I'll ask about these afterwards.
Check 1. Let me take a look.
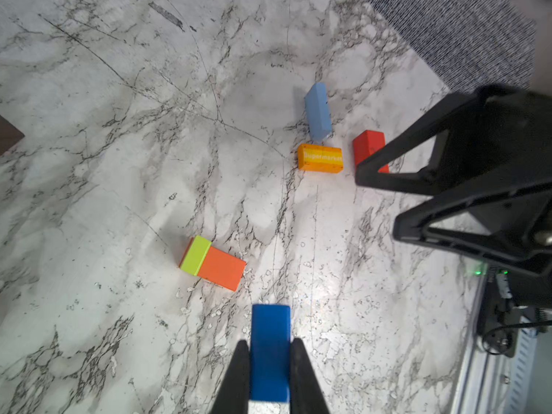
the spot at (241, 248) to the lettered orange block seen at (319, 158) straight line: 6 inches
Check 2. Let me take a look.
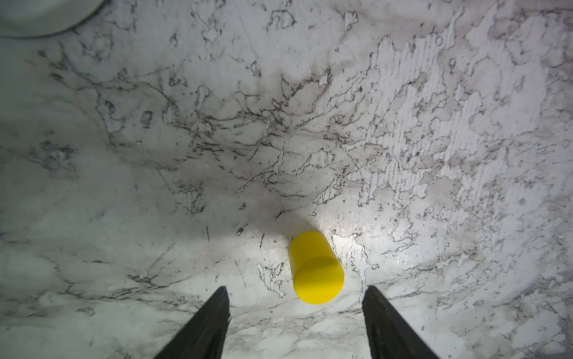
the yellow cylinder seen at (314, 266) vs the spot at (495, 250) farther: The spot at (495, 250)
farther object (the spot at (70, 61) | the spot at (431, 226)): The spot at (431, 226)
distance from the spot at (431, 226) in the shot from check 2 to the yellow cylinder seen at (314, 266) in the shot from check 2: 4 inches
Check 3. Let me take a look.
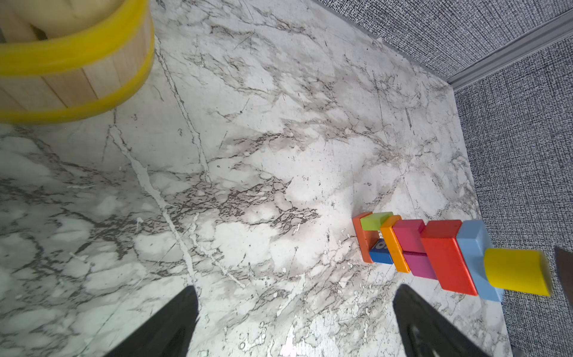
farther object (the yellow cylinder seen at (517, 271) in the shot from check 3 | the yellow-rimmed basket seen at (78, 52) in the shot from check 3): The yellow cylinder
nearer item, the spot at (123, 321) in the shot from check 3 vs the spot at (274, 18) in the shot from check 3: The spot at (123, 321) in the shot from check 3
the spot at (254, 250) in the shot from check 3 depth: 8 inches
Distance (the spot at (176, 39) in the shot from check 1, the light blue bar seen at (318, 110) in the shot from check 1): 7 inches
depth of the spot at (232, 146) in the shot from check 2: 5 inches
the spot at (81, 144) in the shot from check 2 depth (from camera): 4 inches
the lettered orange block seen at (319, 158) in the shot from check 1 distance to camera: 12 inches
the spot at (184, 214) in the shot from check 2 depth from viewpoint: 5 inches
